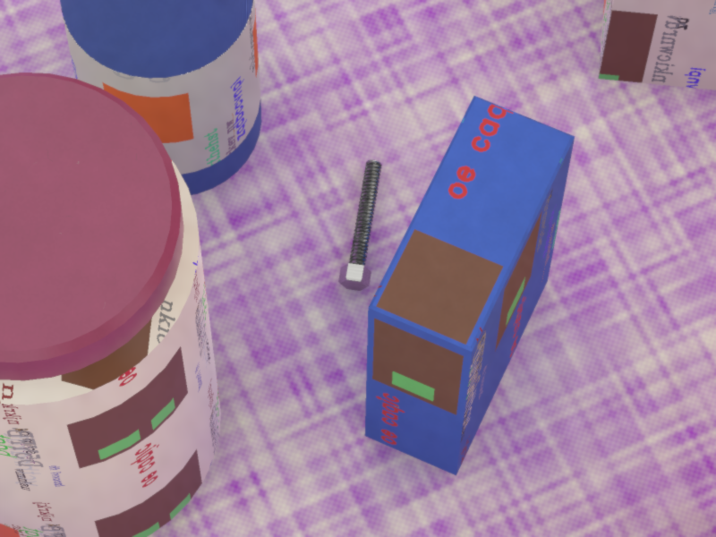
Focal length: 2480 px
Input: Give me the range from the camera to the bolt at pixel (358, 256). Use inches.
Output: 28.1 in
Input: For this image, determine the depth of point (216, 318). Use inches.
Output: 28.1 in
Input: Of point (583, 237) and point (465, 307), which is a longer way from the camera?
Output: point (583, 237)
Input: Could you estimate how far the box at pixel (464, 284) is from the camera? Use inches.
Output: 24.3 in
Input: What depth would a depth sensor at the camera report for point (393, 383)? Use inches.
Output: 25.7 in
